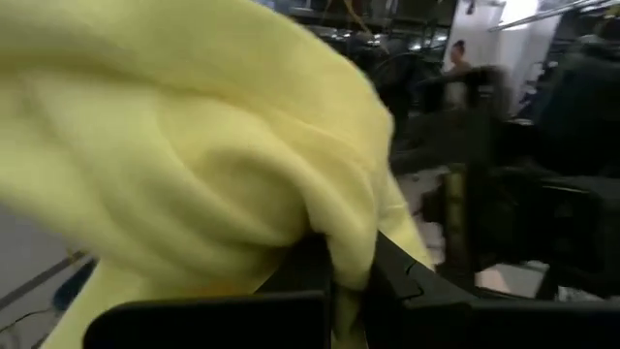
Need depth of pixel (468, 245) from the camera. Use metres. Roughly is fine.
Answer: 0.20 metres
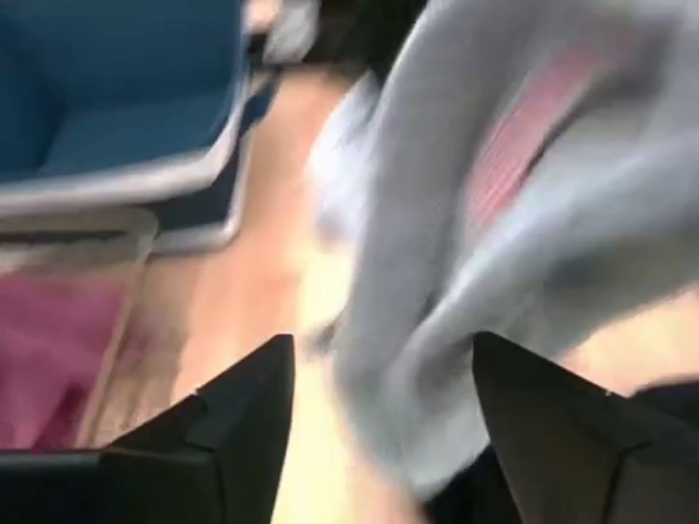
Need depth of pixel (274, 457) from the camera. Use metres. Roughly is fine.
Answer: 0.08 metres
